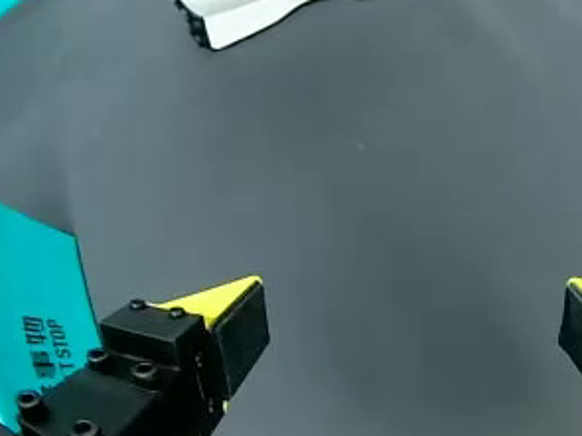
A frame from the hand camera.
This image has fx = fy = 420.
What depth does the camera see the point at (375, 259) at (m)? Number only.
0.297
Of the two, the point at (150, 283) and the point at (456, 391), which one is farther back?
point at (150, 283)
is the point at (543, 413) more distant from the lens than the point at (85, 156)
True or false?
false
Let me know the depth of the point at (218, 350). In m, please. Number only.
0.085
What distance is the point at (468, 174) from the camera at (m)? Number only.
0.295
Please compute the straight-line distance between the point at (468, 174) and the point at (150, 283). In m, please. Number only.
0.269
